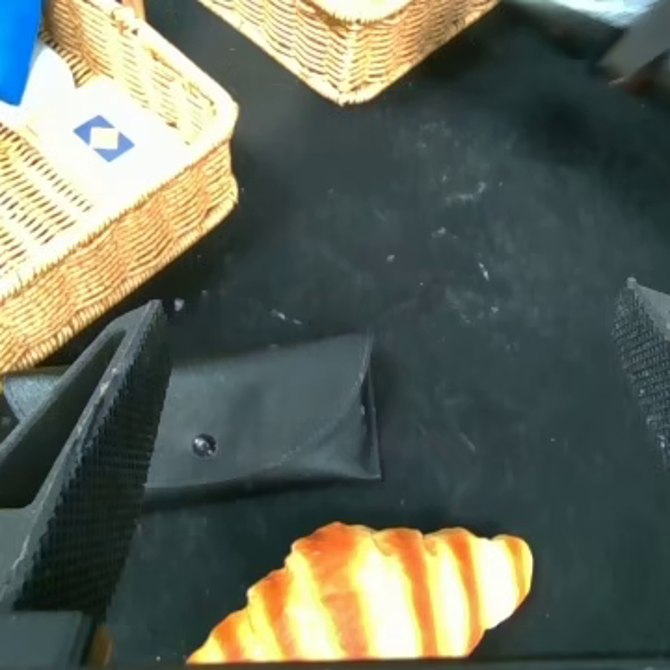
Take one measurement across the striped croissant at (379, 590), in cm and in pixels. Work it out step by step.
Physical size ≈ 12.3 cm
Edges: (248, 593), (529, 587)
Apparent size = √((529 - 248)² + (593 - 587)²) = 281 px
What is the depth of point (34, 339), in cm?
29.0
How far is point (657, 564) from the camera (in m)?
0.294
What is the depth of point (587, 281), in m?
0.367
